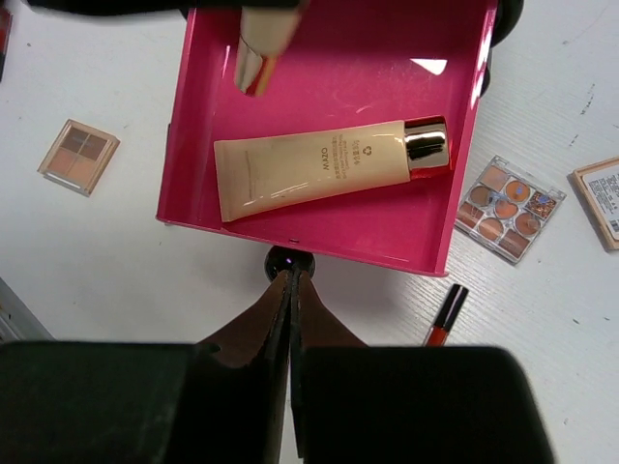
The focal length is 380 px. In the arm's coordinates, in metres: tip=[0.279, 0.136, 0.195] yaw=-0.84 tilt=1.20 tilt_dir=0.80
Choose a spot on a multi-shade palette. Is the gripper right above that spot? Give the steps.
Multi-shade palette: pixel (509, 210)
Going straight down, the gripper lands at: (336, 321)
Error right in the picture ≈ 0.147 m
Error up in the picture ≈ 0.089 m
Picture right, in the arm's axes = (cos(yaw), sin(yaw)) = (cos(-0.84), sin(-0.84)) = (0.667, -0.745)
Picture up, in the arm's axes = (-sin(yaw), cos(yaw)) = (0.745, 0.667)
Move = error right * picture right + error up * picture up = 0.147 * (0.667, -0.745) + 0.089 * (0.745, 0.667) = (0.164, -0.050) m
Goal = tip + move = (0.279, 0.136) + (0.164, -0.050) = (0.443, 0.086) m
Distance to move = sqrt(0.164^2 + (-0.050)^2) = 0.171 m
Lined up (within 0.02 m)? 0.171 >= 0.02, so no
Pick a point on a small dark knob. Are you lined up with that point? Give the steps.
Small dark knob: pixel (291, 259)
Going straight down, the gripper lands at: (336, 321)
Error right in the picture ≈ -0.015 m
Error up in the picture ≈ 0.024 m
Picture right, in the arm's axes = (cos(yaw), sin(yaw)) = (cos(-0.84), sin(-0.84)) = (0.667, -0.745)
Picture up, in the arm's axes = (-sin(yaw), cos(yaw)) = (0.745, 0.667)
Move = error right * picture right + error up * picture up = -0.015 * (0.667, -0.745) + 0.024 * (0.745, 0.667) = (0.008, 0.027) m
Goal = tip + move = (0.279, 0.136) + (0.008, 0.027) = (0.287, 0.163) m
Distance to move = sqrt(0.008^2 + 0.027^2) = 0.028 m
Lined up (within 0.02 m)? 0.028 >= 0.02, so no
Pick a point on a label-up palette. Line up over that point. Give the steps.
Label-up palette: pixel (600, 198)
Going straight down, the gripper lands at: (336, 321)
Error right in the picture ≈ 0.215 m
Error up in the picture ≈ 0.093 m
Picture right, in the arm's axes = (cos(yaw), sin(yaw)) = (cos(-0.84), sin(-0.84)) = (0.667, -0.745)
Picture up, in the arm's axes = (-sin(yaw), cos(yaw)) = (0.745, 0.667)
Move = error right * picture right + error up * picture up = 0.215 * (0.667, -0.745) + 0.093 * (0.745, 0.667) = (0.213, -0.098) m
Goal = tip + move = (0.279, 0.136) + (0.213, -0.098) = (0.492, 0.038) m
Distance to move = sqrt(0.213^2 + (-0.098)^2) = 0.234 m
Lined up already (within 0.02 m)? 0.234 >= 0.02, so no
